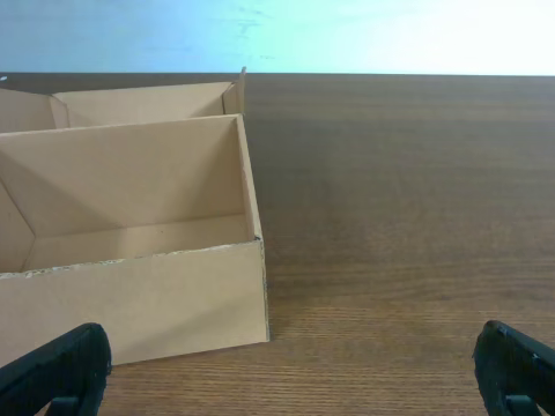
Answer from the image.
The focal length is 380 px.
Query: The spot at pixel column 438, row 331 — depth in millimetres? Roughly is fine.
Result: 255 mm
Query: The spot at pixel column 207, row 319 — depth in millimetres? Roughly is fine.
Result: 221 mm
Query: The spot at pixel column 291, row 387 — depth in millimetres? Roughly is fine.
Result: 231 mm
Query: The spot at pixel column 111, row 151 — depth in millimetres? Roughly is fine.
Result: 291 mm
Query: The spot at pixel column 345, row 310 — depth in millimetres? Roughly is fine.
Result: 271 mm
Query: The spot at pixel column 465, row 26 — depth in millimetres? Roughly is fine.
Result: 537 mm
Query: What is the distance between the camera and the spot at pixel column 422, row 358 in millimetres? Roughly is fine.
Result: 241 mm
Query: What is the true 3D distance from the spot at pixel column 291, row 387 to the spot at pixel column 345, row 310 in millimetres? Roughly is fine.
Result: 67 mm
